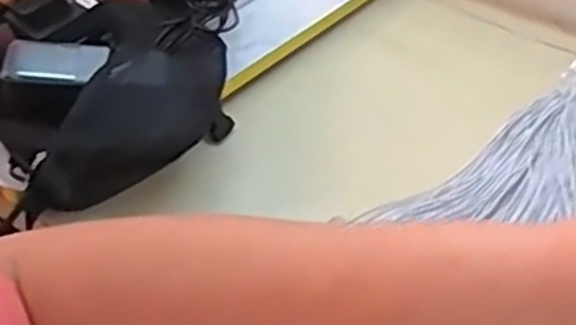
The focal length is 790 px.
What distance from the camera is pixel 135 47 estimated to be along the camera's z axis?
68.8cm

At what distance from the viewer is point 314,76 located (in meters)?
0.807

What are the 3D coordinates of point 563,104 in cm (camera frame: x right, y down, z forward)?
(27.2, -5.7, 75.9)

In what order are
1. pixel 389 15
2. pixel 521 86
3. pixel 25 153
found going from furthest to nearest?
pixel 389 15 → pixel 521 86 → pixel 25 153

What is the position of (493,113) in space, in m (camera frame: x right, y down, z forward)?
(0.204, -0.048, 0.770)

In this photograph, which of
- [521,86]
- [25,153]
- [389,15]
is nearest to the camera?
[25,153]

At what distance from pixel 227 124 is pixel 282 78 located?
105 mm

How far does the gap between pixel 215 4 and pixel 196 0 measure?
0.77 inches

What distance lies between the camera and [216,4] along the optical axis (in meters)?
0.765

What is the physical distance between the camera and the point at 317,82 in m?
0.799

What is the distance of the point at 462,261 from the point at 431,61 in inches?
23.80

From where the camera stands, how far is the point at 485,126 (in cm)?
75.9

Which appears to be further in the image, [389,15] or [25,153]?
[389,15]

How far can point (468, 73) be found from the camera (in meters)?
0.815

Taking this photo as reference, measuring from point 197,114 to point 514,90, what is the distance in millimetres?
333

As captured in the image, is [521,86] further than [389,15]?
No

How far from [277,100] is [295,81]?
3.5 centimetres

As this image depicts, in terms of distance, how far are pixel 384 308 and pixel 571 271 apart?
0.060m

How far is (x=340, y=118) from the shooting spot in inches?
30.13

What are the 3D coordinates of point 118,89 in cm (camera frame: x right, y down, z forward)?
(-13.4, -5.9, 63.5)

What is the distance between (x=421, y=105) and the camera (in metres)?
0.780

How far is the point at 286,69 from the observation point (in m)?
0.815
